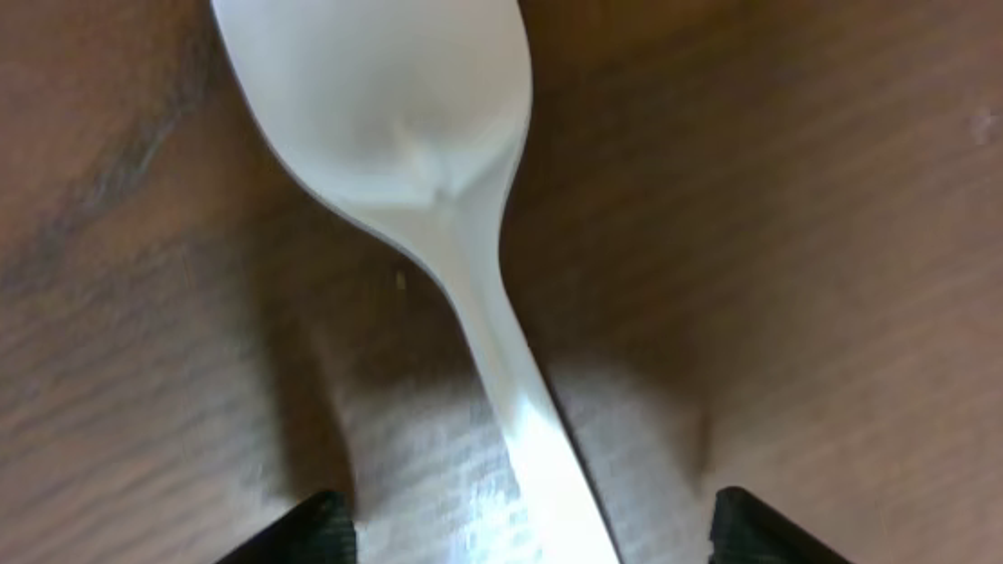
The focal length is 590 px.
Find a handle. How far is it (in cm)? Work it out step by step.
Pixel: (546, 463)
Opposite edges: (512, 465), (569, 443)
Span in pixels = sqrt((569 - 512)^2 + (465 - 443)^2) = 61 px
True span ≈ 1.0 cm
Depth = focal length * true span / span in pixels = 590 * 1.0 / 61 = 9.7 cm
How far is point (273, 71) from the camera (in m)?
0.075
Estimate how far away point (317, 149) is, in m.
0.078
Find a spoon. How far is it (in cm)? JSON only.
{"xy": [385, 82], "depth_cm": 7.5}
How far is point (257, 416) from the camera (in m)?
0.093
